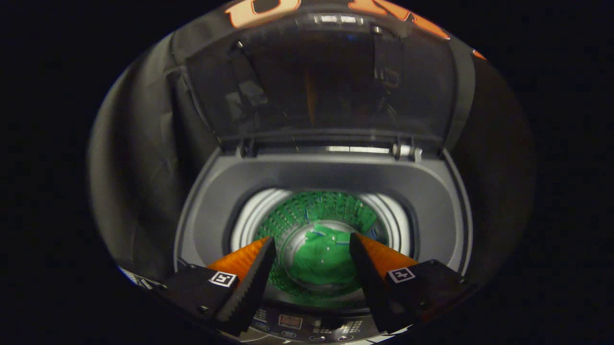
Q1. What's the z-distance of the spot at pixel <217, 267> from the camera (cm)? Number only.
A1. 7.7

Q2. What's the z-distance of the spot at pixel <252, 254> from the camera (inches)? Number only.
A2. 4.2

